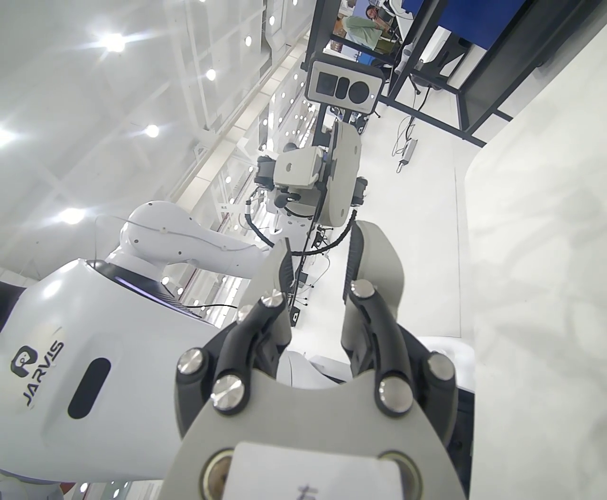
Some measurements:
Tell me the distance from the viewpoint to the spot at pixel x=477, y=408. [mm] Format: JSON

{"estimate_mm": 221}

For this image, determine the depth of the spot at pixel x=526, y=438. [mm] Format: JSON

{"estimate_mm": 169}

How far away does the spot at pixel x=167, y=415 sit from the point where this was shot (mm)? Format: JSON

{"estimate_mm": 275}

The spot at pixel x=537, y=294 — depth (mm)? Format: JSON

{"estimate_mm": 209}

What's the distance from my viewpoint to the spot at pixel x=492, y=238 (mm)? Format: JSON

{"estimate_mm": 285}

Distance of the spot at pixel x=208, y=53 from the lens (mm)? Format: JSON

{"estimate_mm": 3917}

